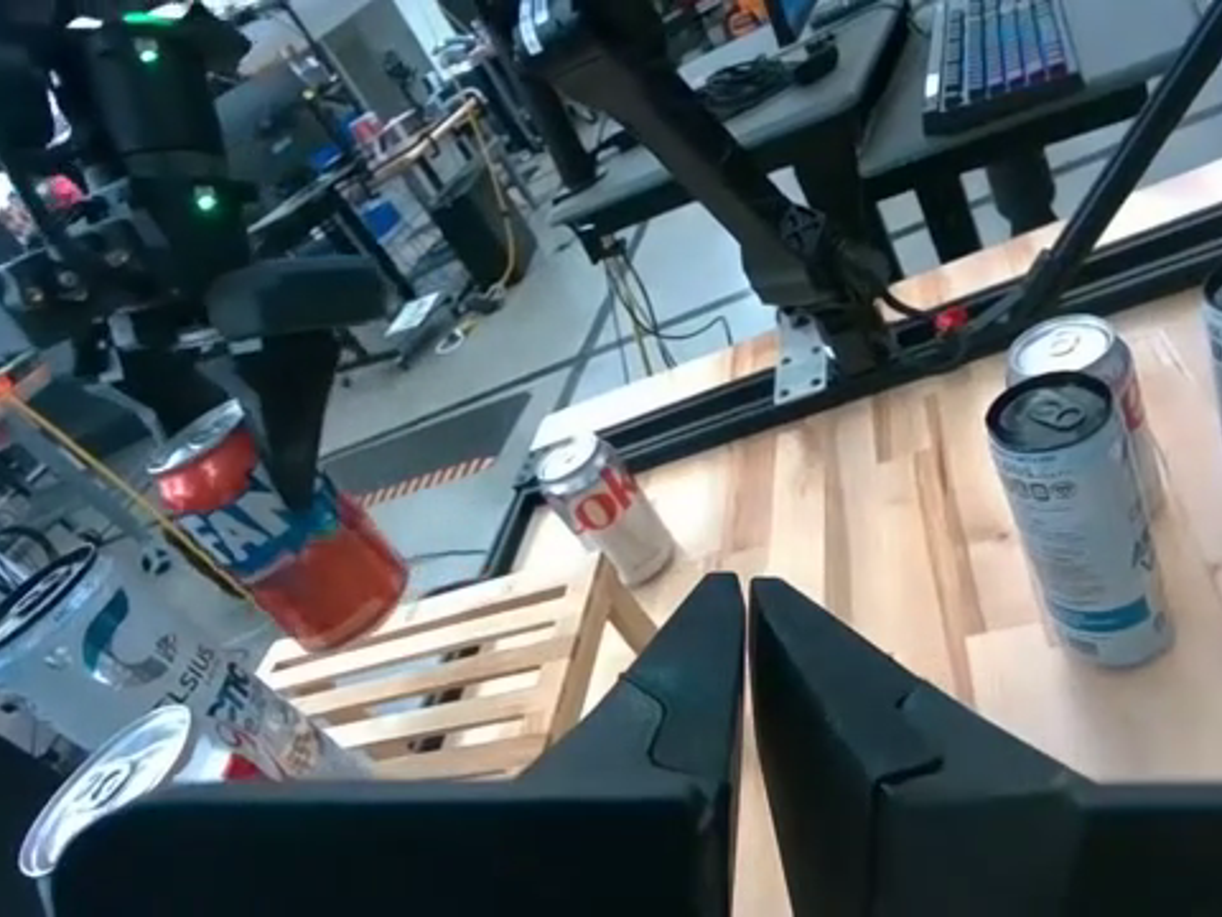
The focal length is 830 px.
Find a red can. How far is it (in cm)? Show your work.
Pixel: (314, 561)
Endpoints: (183, 431), (376, 623)
Span in pixels = √((376 - 183)² + (623 - 431)²) = 272 px
Physical span ≈ 12.4 cm
Distance = focal length × physical span / span in pixels = 830 × 12.4 / 272 = 37.8 cm
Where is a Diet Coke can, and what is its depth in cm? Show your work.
Pixel: (591, 487)
Endpoints: (558, 445), (653, 576)
Span in pixels = √((653 - 558)² + (576 - 445)²) = 162 px
Physical span ≈ 13.2 cm
Distance = focal length × physical span / span in pixels = 830 × 13.2 / 162 = 67.6 cm
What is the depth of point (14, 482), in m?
3.94
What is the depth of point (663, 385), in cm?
92.2
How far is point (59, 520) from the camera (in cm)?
402.0
